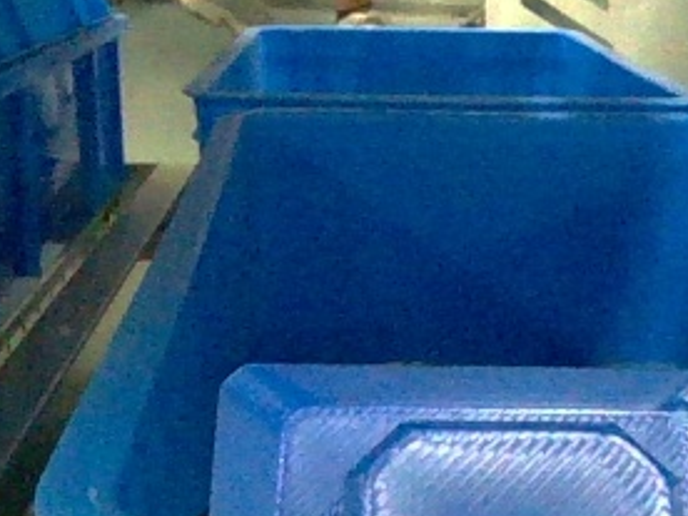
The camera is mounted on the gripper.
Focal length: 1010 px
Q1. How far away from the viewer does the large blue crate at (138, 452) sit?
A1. roughly 22.8 centimetres

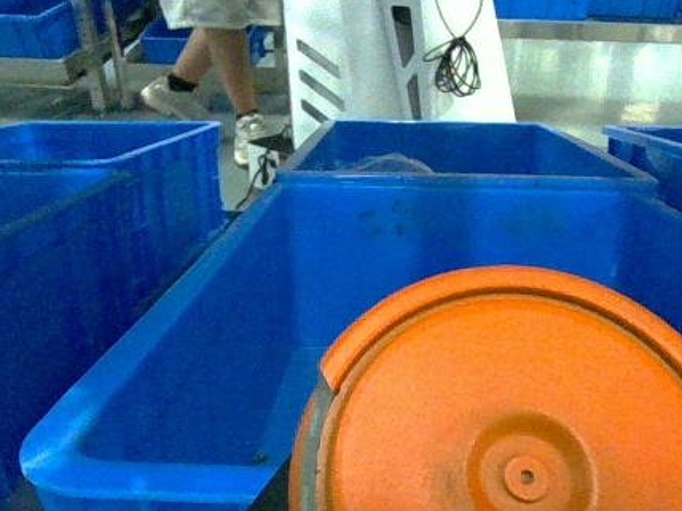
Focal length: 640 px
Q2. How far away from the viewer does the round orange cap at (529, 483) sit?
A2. roughly 6.0 centimetres

